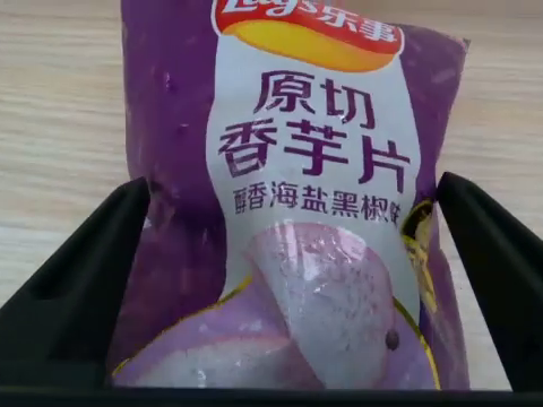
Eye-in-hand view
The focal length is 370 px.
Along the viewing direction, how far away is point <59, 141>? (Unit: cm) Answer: Maybe 20 centimeters.
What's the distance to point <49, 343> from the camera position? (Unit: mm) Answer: Maybe 65 millimeters.
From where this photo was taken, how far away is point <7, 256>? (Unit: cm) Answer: About 18 centimeters from the camera.
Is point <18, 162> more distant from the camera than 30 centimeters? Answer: No.
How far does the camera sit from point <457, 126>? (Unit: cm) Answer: The depth is 22 centimeters.
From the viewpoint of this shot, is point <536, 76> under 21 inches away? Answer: Yes.
